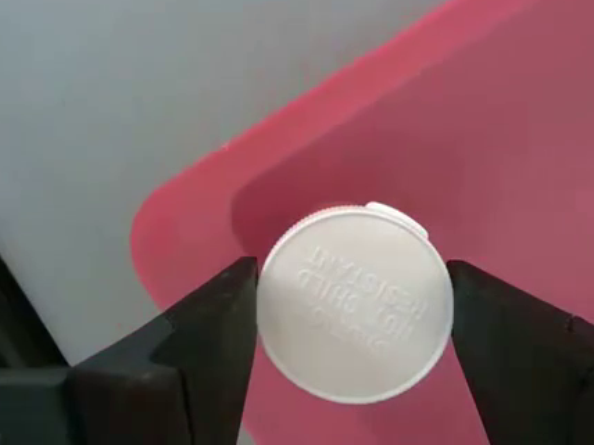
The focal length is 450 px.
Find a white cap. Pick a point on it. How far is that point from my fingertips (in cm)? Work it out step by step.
Where the fingertips would meet: pixel (355, 278), depth ≈ 11.0 cm
White cap: pixel (354, 302), depth ≈ 10.0 cm
Ahead = object depth - fingertip depth = 10.0 - 11.0 = -1.0 cm
Right of the fingertips ≈ -0.1 cm
Down from the fingertips ≈ 0.4 cm
Straight-line distance = √(ahead² + right² + down²) = √((-1.0)² + (-0.1)² + 0.4²) = 1.1 cm
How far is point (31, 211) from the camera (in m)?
0.20
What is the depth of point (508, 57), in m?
0.18
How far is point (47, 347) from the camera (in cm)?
20.3
